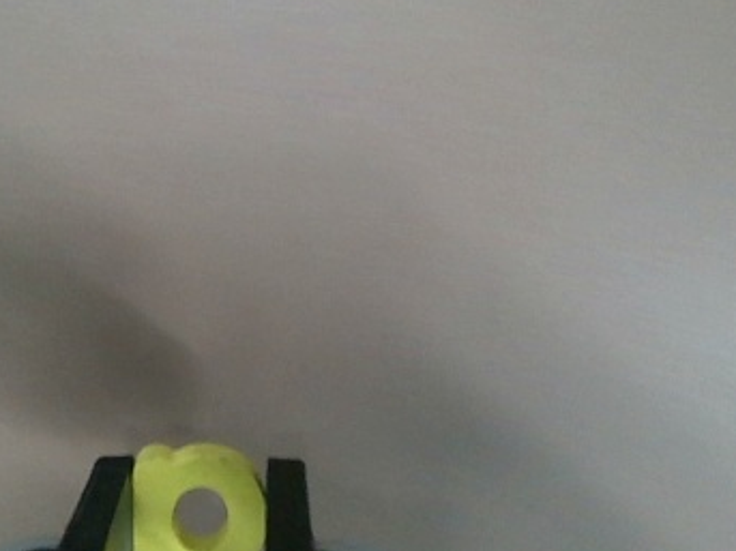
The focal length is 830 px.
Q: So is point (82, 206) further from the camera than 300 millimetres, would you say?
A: no
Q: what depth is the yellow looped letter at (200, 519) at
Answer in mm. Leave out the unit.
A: 158
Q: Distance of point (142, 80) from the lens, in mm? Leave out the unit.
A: 170
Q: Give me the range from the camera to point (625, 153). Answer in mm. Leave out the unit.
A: 191
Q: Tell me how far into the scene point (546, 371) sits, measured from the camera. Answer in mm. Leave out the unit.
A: 201
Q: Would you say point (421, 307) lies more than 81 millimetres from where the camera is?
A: yes
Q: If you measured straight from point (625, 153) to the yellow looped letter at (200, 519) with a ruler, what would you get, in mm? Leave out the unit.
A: 119
